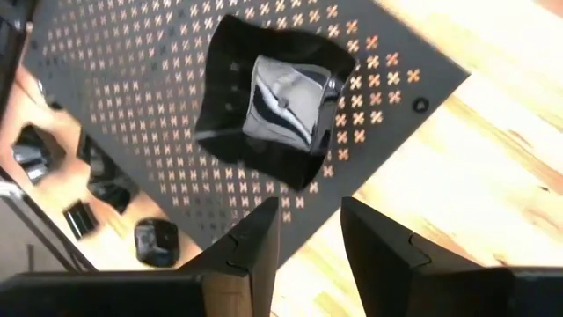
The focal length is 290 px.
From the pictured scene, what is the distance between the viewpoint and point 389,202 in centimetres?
33.4

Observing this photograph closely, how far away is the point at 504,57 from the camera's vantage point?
0.897ft

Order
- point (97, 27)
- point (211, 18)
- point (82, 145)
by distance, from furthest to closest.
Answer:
point (82, 145)
point (97, 27)
point (211, 18)

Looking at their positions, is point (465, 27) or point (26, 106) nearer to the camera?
point (465, 27)

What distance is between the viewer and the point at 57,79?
26.8cm

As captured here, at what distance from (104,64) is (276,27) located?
6.43 inches

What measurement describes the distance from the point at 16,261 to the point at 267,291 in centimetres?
299.2

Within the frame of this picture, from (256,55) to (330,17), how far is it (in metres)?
0.052

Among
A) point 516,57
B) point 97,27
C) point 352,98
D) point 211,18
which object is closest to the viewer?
point 352,98

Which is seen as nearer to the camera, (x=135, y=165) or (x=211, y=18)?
(x=211, y=18)

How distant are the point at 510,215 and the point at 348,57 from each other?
258 millimetres

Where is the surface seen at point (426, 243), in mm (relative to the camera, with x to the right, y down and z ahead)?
(33, 20, 68)

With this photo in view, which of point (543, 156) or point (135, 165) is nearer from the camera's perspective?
point (135, 165)

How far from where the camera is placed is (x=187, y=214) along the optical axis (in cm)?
24.4

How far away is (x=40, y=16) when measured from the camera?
261 mm

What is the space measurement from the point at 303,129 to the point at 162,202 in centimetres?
14.8

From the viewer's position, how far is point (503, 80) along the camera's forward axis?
0.908 feet

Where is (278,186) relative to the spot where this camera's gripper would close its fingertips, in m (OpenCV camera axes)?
(-0.017, 0.002, 0.101)

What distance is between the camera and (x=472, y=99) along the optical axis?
288 mm

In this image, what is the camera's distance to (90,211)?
1.670 ft

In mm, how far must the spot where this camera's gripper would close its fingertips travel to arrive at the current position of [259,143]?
93

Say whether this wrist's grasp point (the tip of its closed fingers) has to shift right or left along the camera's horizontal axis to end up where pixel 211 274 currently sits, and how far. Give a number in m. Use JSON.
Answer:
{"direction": "left", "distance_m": 0.021}

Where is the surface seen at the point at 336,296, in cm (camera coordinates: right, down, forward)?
(6.5, 18.4, 37.8)

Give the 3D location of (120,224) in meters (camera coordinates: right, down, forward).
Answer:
(-0.293, 0.116, 0.494)

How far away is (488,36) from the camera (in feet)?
0.902

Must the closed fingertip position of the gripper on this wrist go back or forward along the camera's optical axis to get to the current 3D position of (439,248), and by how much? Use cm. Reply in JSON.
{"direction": "back", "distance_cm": 4.4}

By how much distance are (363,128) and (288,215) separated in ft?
0.272
